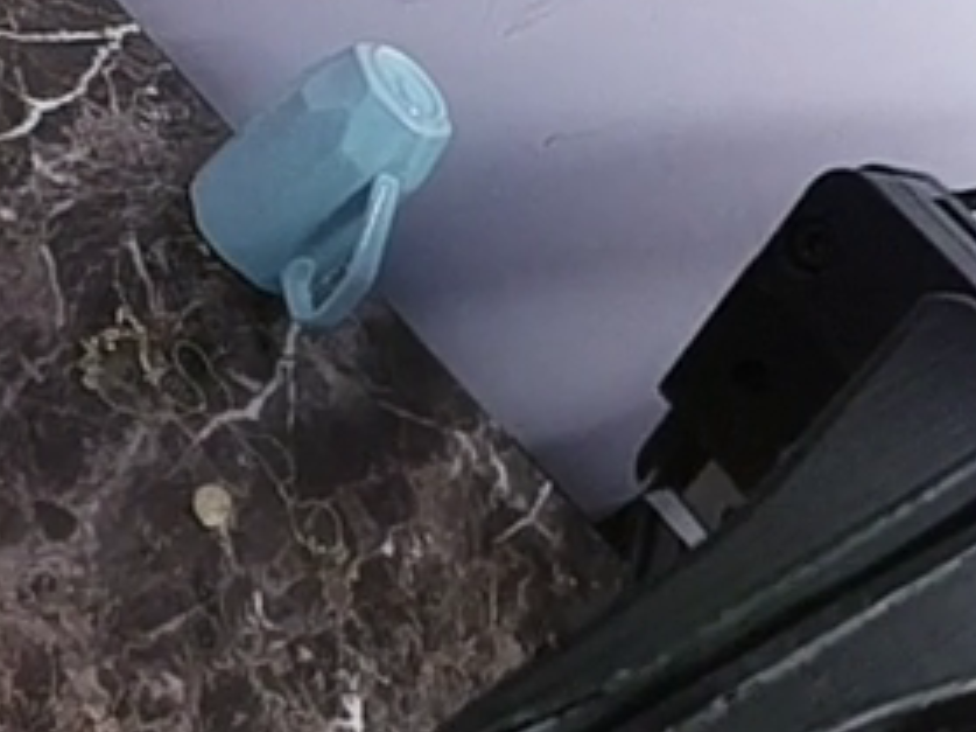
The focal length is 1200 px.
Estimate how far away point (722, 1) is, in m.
0.603
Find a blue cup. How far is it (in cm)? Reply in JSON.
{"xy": [299, 194], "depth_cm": 50.7}
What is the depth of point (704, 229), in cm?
66.7
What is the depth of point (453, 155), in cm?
65.9
